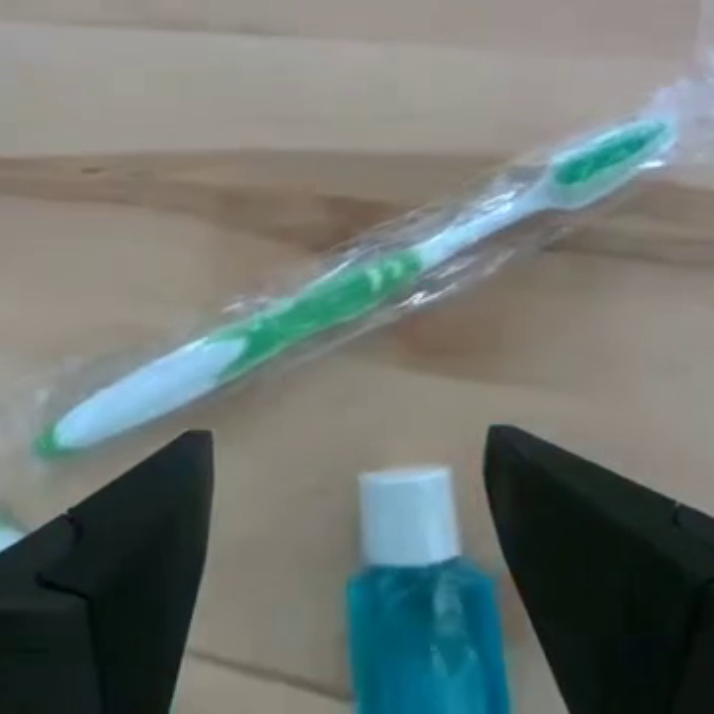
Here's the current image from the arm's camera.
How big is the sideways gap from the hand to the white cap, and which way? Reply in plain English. About 1.5 cm right.
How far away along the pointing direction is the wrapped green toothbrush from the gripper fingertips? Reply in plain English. Approximately 6.7 cm.
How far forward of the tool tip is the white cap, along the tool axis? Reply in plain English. That'd be 3.2 cm.
